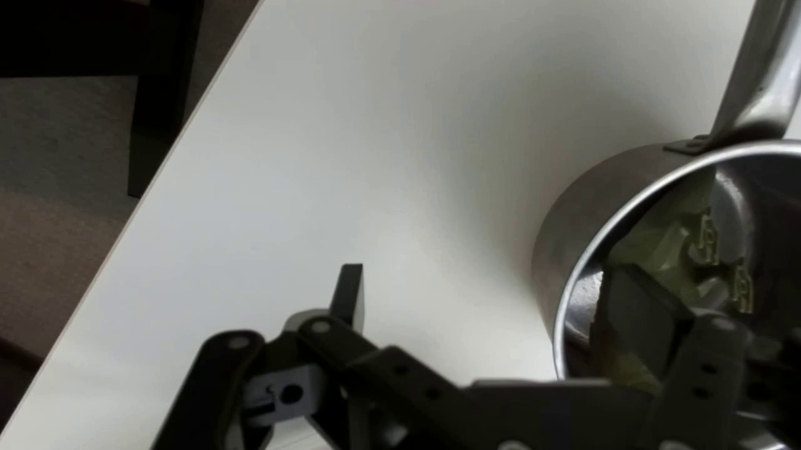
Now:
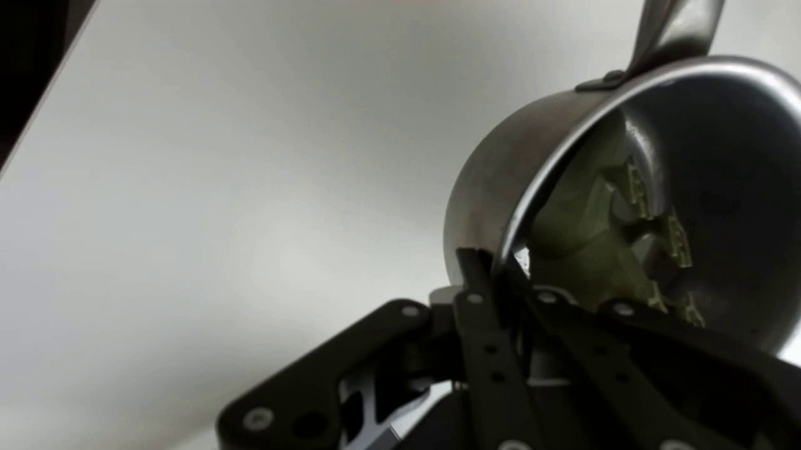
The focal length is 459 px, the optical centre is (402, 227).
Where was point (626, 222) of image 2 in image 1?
moved
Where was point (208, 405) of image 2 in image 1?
hidden
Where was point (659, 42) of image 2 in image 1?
moved
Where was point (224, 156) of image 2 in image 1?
[359, 153]
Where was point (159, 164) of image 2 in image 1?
[298, 159]
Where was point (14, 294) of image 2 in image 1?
[164, 275]
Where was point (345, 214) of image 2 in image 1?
[473, 216]
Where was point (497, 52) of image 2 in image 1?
[655, 46]
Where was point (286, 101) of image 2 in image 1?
[423, 99]
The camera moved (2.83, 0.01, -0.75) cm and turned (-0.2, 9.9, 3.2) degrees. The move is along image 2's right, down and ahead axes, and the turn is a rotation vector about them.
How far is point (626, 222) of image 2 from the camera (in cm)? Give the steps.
In image 1: it moved, so can't triangulate
Estimated depth ≈ 19.7 cm
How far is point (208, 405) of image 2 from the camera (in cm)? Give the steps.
In image 1: hidden, so can't triangulate
Estimated depth ≈ 29.7 cm
